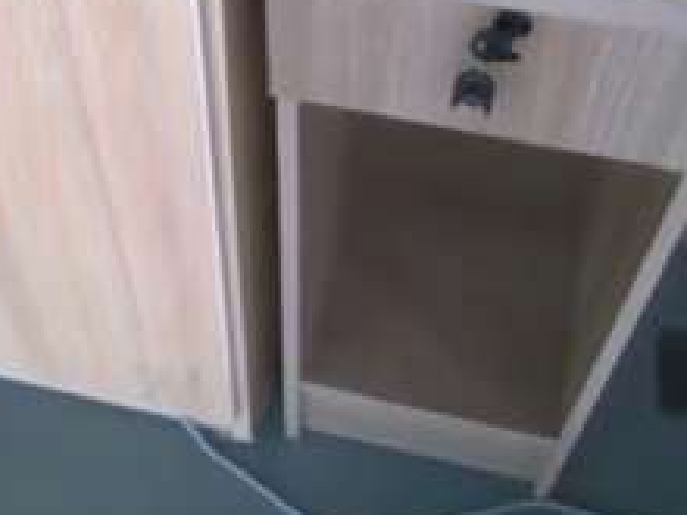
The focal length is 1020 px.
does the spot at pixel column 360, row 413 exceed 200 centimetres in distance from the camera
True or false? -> False.
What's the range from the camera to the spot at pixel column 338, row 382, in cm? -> Approx. 105.2 centimetres.
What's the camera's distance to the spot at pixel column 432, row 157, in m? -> Approx. 1.237 metres.
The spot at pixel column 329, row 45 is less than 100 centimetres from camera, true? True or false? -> True.
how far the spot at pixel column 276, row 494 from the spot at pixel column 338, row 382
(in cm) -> Approx. 16.2 centimetres.
